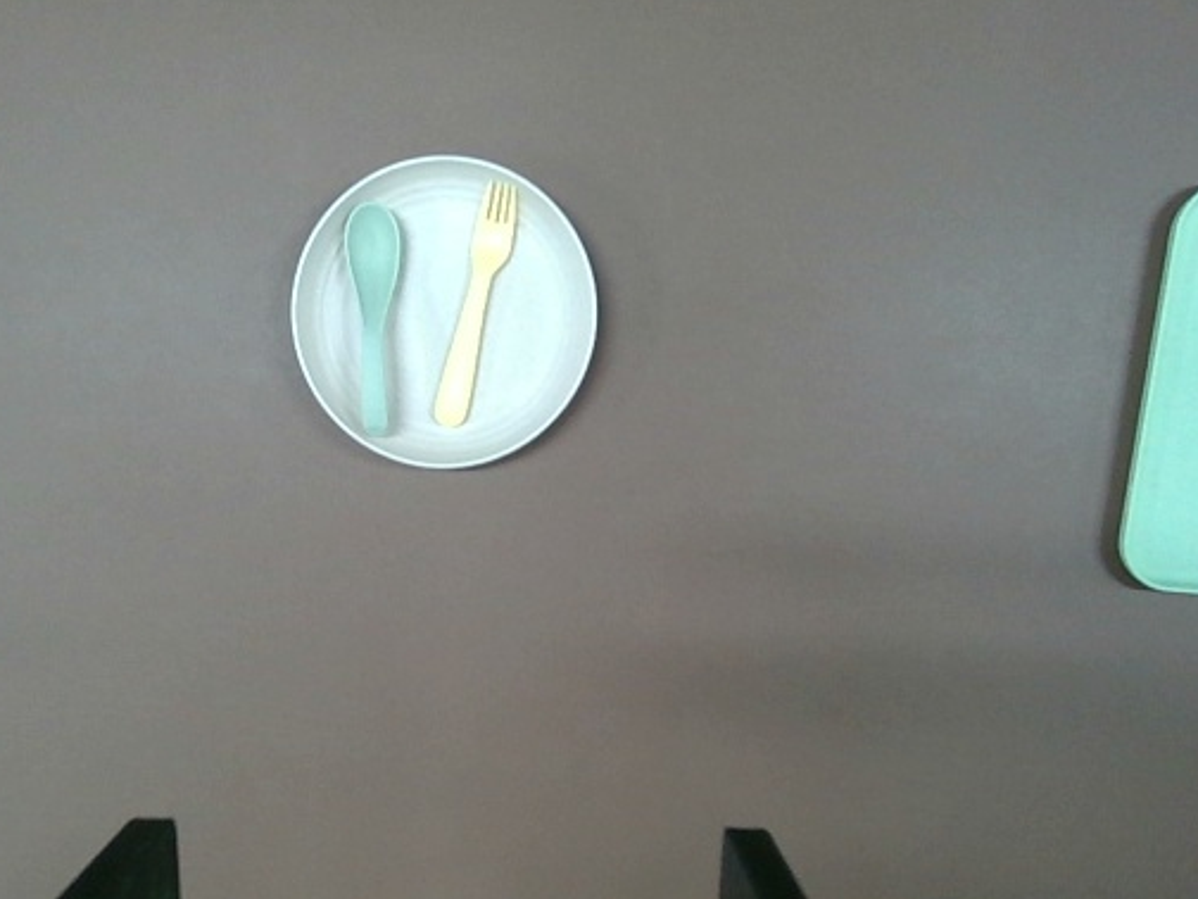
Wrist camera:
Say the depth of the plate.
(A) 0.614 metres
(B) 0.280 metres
(A) 0.614 metres
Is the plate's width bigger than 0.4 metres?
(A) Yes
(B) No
(B) No
